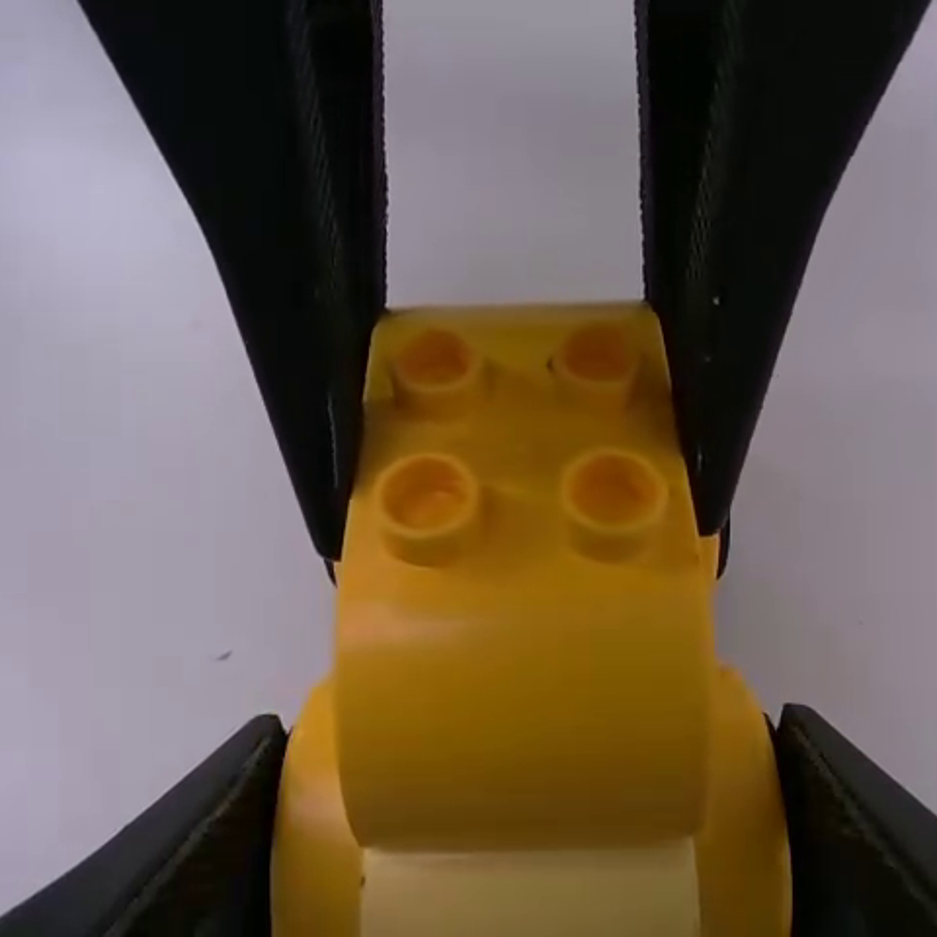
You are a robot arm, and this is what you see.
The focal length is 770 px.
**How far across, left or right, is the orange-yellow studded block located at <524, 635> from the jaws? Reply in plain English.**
Estimate: 1mm to the left.

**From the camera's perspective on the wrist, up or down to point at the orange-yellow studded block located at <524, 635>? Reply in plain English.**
Head up to aim at the orange-yellow studded block located at <524, 635>.

